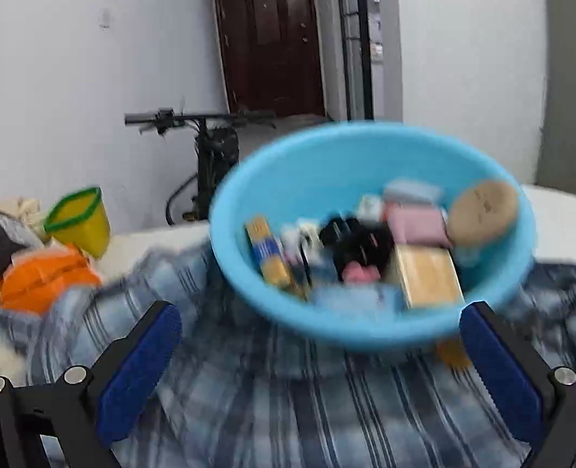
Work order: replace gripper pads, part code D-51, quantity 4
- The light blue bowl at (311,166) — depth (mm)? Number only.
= 406
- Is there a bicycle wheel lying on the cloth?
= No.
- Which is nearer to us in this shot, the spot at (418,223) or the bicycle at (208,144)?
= spot at (418,223)
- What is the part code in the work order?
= D-51
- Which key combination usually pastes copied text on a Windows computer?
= Ctrl+V
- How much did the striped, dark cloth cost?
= Can't tell from the photo.
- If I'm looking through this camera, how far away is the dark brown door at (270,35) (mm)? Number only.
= 3529
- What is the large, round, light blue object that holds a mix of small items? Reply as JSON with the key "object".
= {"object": "basin"}
